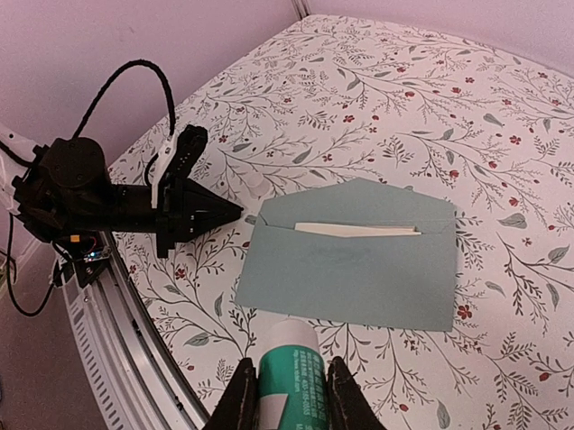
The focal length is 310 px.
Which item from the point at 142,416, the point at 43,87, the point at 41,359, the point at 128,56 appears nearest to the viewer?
the point at 142,416

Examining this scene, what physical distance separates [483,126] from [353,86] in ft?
0.716

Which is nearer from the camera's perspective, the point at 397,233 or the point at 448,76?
the point at 397,233

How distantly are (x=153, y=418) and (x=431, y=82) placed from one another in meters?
0.588

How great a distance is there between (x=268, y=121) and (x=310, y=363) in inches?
17.38

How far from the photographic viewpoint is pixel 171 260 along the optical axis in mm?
383

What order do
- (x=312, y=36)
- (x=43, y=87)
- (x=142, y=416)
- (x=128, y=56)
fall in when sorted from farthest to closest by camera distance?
(x=312, y=36), (x=128, y=56), (x=43, y=87), (x=142, y=416)

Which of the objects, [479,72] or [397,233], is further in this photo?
[479,72]

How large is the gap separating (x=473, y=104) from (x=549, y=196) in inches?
6.97

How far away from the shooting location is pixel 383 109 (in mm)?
413

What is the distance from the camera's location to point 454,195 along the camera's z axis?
0.995ft

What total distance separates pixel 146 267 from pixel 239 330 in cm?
17.7

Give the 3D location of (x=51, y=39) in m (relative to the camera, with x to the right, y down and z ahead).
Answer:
(-0.466, -0.347, 0.416)

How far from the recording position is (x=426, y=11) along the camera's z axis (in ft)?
1.619

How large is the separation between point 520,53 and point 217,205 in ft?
1.937

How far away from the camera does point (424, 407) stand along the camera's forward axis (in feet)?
0.671

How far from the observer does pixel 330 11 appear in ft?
2.243

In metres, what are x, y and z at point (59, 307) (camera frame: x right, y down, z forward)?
(-0.386, 0.158, 0.408)

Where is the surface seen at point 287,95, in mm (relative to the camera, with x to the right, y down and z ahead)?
(1, -209, 509)

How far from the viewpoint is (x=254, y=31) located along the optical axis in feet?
2.327

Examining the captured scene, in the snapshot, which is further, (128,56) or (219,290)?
(128,56)

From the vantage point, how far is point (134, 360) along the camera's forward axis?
315mm

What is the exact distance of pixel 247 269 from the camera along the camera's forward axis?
1.082 feet
